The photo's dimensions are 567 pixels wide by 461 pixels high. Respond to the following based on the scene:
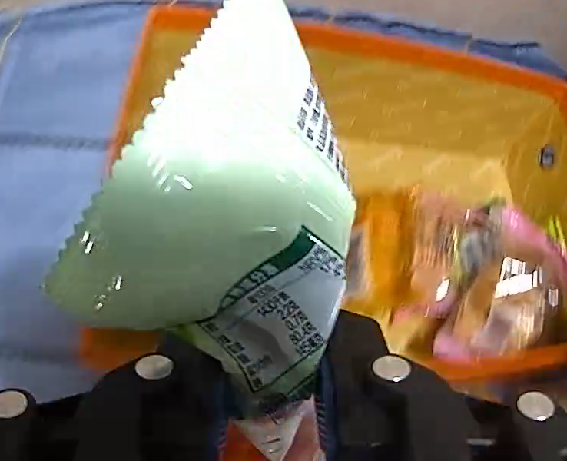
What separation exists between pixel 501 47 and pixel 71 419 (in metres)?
0.52

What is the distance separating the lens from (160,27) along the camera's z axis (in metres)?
0.27

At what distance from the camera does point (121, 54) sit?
38.5 cm

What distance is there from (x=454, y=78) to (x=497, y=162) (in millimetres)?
129

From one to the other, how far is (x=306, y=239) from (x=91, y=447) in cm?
4.7

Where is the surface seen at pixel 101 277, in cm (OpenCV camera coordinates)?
(-2.8, 0.8, 7.0)

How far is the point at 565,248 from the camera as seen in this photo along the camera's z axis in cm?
33.4

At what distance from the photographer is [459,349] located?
25.2 centimetres

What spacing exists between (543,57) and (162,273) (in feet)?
1.78

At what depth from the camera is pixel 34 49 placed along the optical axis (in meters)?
0.37

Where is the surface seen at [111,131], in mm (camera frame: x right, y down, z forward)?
(-136, -76, 348)

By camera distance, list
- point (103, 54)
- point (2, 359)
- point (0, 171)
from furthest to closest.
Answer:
point (103, 54), point (0, 171), point (2, 359)

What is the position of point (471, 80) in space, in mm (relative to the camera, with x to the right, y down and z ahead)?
(147, -112, 332)

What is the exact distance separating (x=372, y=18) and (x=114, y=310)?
429 mm

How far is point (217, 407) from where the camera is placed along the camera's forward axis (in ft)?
0.26

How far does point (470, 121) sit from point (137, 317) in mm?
366

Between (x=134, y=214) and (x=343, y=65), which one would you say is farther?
(x=343, y=65)

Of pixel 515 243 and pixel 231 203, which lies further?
pixel 515 243

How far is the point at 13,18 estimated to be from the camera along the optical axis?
36.8cm

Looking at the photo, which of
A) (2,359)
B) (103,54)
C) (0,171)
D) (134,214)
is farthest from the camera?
(103,54)

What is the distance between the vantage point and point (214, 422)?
7.5 centimetres

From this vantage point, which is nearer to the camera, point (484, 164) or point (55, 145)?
point (55, 145)

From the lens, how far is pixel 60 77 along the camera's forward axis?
14.12 inches
